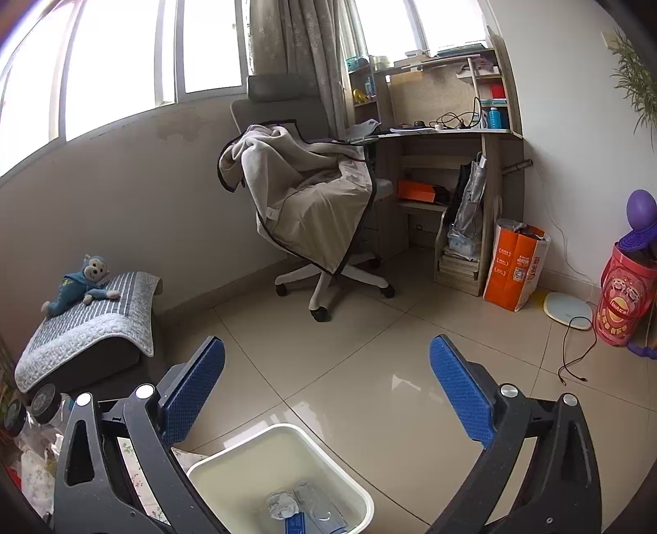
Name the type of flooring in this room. Glossy beige tiles
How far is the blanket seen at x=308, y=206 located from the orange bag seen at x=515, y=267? 80.8 centimetres
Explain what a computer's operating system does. It manages the computer's hardware and lets other programs run on it.
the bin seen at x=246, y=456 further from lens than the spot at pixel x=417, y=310 no
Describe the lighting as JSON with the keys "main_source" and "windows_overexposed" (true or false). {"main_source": "daylight from the windows", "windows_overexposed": true}
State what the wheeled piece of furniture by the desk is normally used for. Sitting on
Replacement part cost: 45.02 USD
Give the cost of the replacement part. 45.02 USD
